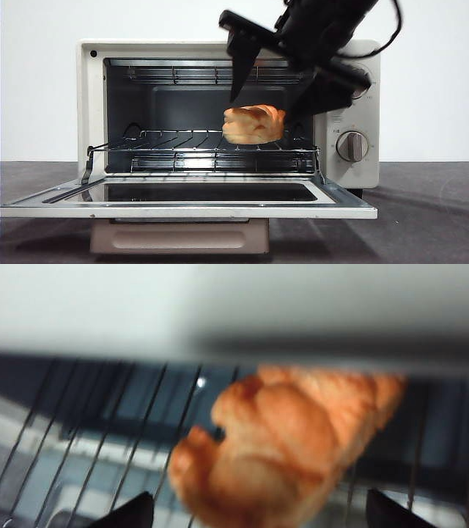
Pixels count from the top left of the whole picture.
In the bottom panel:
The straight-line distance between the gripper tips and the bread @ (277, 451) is 0.018m.
